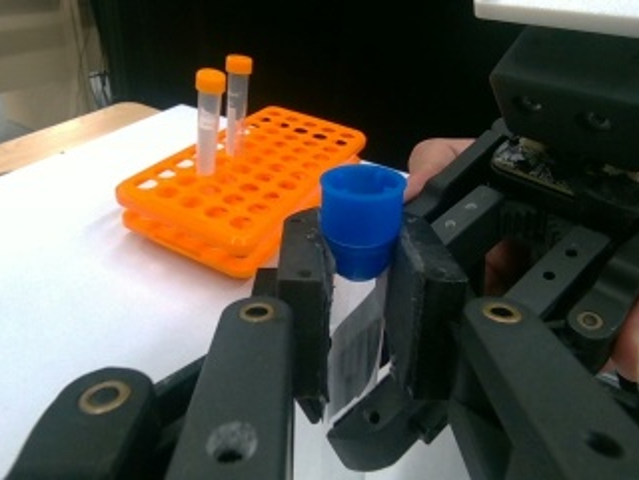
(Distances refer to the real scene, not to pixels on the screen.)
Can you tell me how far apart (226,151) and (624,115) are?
1.050ft

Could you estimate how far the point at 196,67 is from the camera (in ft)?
4.499

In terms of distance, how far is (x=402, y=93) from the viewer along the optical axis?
3.286 feet

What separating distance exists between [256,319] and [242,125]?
1.079ft

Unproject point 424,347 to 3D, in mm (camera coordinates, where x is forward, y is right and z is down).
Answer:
(82, 20, 20)

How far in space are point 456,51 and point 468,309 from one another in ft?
3.103

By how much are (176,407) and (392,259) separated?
0.178 ft

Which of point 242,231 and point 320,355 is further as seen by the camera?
point 242,231

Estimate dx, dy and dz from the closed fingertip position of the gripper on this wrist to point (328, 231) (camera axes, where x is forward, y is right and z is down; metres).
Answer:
(-0.016, -0.005, -0.008)

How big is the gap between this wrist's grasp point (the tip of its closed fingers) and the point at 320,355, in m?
0.033

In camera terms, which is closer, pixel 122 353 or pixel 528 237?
pixel 528 237

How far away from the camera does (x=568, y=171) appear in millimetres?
135

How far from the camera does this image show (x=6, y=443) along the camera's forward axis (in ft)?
0.687

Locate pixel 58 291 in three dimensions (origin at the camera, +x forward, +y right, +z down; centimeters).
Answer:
(29.4, -18.1, 3.5)

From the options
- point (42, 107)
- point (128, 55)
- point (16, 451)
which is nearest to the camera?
point (16, 451)

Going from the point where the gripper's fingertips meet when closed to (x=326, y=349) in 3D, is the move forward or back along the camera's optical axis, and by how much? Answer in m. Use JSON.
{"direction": "back", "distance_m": 0.026}

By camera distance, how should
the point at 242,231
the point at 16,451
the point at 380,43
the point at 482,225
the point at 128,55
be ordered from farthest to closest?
the point at 128,55 → the point at 380,43 → the point at 242,231 → the point at 16,451 → the point at 482,225

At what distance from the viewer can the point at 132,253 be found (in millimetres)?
336

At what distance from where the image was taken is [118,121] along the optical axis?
571 mm

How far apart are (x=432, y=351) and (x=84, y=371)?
0.235 metres

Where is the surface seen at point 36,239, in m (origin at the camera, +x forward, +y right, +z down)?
(0.333, -0.224, -0.001)

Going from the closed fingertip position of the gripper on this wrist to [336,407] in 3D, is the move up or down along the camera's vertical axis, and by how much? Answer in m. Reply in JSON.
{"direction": "down", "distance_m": 0.033}

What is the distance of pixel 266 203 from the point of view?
33.1 centimetres

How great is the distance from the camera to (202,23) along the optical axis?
126.8 cm

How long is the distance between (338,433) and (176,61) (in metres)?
1.469

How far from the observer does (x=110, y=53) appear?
1.290 metres

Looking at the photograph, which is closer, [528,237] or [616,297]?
[616,297]
